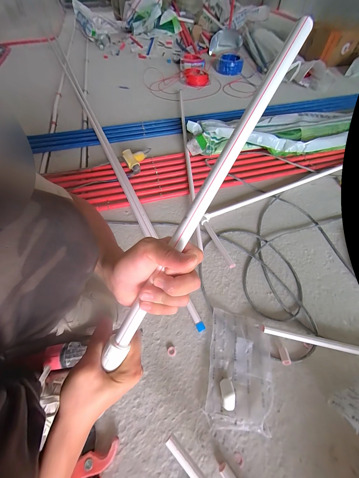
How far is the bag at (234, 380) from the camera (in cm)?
44.9
